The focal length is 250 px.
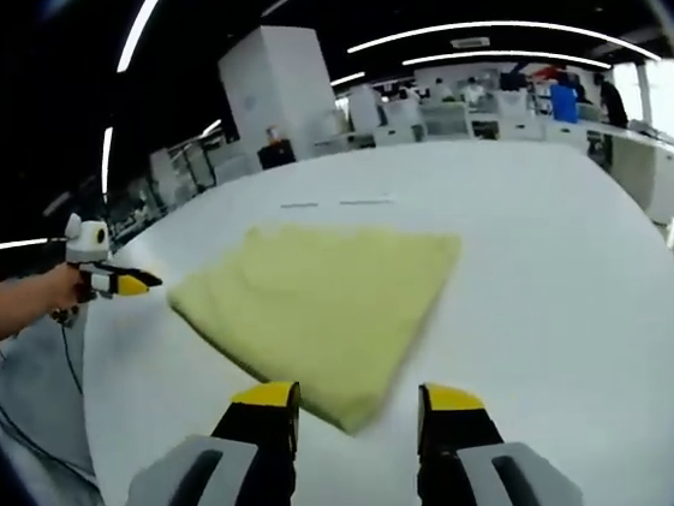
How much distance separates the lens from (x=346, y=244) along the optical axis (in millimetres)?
308

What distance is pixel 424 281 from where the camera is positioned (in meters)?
0.20

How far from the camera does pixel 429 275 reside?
211mm

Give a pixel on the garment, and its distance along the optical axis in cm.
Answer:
(320,301), 22.4 cm

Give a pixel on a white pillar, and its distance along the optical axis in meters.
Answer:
(272, 84), 2.356 meters

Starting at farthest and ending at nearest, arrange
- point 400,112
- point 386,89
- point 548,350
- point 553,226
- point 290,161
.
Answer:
point 386,89, point 290,161, point 400,112, point 553,226, point 548,350

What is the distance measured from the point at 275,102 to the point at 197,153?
3.30 metres

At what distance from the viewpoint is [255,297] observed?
0.851 feet

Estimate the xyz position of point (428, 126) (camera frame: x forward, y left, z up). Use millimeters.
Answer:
(1856, -750, 1069)

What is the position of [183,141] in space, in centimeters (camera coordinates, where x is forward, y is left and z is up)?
(441.3, 334.4, 244.2)

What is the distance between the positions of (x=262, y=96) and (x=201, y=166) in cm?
311.9

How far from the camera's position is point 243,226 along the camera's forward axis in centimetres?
52.8

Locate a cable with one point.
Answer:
(66, 351)

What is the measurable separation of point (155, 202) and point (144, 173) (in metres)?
0.68

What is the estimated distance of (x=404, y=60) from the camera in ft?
14.95

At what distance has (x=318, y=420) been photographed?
129mm

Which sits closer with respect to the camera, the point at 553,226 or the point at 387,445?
the point at 387,445

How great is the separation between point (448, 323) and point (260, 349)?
148mm

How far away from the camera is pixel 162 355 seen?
0.22 metres

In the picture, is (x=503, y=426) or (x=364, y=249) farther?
(x=364, y=249)
